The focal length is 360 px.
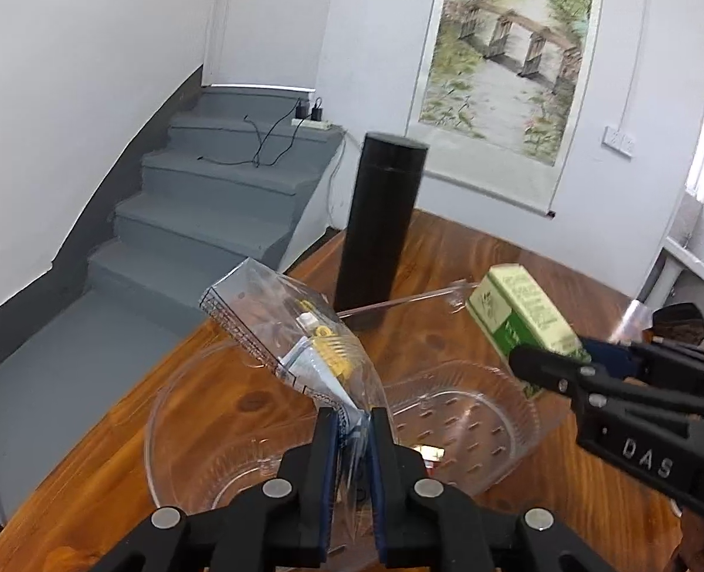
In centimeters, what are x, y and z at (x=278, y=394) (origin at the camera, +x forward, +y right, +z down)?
(30.6, -6.6, 9.6)

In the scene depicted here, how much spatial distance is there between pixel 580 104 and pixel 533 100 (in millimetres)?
220

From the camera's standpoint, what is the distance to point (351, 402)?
115mm

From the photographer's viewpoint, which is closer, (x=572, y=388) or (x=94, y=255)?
(x=572, y=388)

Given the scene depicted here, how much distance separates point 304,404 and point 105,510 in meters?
0.194

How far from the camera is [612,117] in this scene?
3.791 ft

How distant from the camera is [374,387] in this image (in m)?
0.130

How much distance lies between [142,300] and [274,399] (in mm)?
1332

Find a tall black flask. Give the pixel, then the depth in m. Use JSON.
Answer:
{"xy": [380, 229], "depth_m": 0.344}

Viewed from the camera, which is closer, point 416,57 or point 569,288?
point 569,288

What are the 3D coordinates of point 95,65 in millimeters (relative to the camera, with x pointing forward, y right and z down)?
(1040, -1086, -990)

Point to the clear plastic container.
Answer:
(172, 417)

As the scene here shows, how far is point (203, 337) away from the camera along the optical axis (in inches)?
14.15

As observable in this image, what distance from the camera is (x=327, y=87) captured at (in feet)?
5.090

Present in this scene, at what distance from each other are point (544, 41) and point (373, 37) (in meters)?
0.760

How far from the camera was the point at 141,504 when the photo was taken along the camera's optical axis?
191 mm

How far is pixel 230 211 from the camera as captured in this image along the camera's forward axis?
61.35 inches

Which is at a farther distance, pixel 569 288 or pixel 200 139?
pixel 200 139

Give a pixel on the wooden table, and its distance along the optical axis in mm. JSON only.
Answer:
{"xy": [95, 487], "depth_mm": 188}

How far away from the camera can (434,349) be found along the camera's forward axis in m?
0.394
